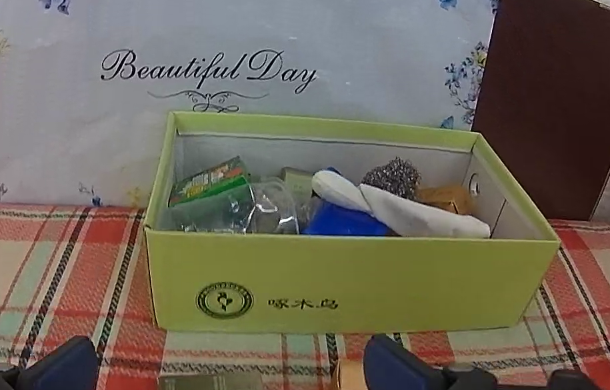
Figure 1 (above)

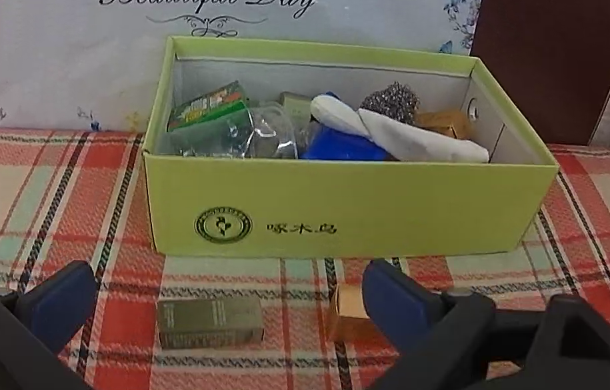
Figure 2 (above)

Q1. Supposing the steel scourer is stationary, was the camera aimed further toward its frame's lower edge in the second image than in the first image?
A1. yes

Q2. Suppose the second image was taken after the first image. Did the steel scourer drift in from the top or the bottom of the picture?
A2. the bottom

